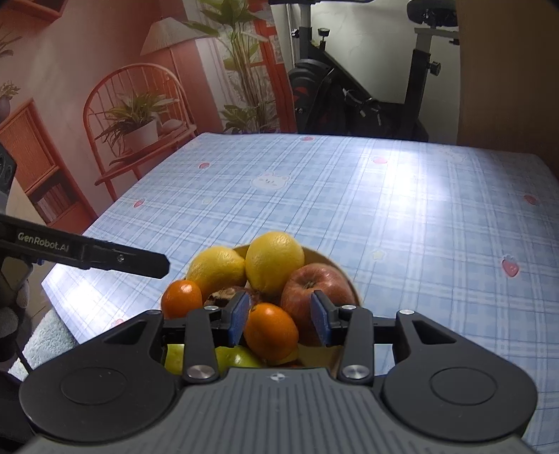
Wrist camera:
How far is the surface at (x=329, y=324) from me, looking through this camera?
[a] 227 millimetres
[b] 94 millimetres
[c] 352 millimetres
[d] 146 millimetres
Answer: b
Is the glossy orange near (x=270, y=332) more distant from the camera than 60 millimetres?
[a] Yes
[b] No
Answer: a
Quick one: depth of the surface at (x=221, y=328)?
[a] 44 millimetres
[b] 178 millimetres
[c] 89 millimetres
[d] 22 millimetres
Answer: c
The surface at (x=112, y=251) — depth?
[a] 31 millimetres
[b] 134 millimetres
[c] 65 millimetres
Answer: b
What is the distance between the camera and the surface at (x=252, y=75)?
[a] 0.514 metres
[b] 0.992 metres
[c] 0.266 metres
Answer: b
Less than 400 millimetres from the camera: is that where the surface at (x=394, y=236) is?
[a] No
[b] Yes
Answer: b
